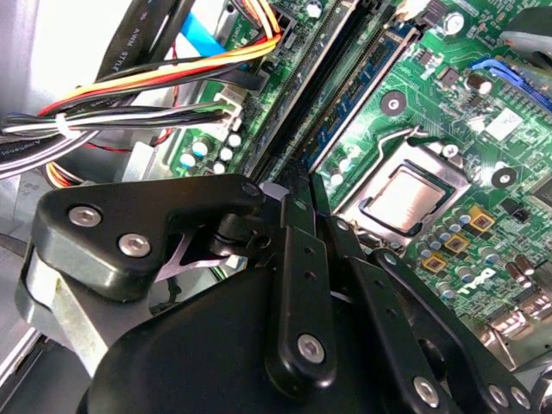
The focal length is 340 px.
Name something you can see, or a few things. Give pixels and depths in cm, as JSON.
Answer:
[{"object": "processor socket", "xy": [409, 194], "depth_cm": 18.0}, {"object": "dark blue-green ram", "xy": [366, 78], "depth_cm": 14.5}, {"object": "green motherboard", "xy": [431, 120], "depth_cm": 16.3}]

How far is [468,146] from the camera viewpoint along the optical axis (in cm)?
16.9

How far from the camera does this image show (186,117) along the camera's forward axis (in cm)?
12.9

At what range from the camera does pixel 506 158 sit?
0.172m

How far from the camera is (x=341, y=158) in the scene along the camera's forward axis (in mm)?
177

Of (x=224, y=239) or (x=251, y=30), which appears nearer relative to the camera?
(x=224, y=239)

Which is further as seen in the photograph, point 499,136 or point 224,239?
point 499,136

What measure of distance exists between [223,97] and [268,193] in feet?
0.145

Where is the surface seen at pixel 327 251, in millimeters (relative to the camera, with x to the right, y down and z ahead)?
(18, 16, 118)

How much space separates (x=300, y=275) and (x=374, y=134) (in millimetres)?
109

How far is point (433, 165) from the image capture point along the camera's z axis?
0.170 metres

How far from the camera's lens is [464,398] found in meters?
0.084

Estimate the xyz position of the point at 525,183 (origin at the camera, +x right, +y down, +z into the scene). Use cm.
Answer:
(13.3, -1.1, 17.9)

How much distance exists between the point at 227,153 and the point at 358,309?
104 millimetres

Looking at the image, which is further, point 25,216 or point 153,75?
point 25,216

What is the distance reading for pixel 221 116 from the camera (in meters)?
0.141

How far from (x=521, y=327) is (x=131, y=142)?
10.92 inches

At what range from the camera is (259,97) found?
0.160m
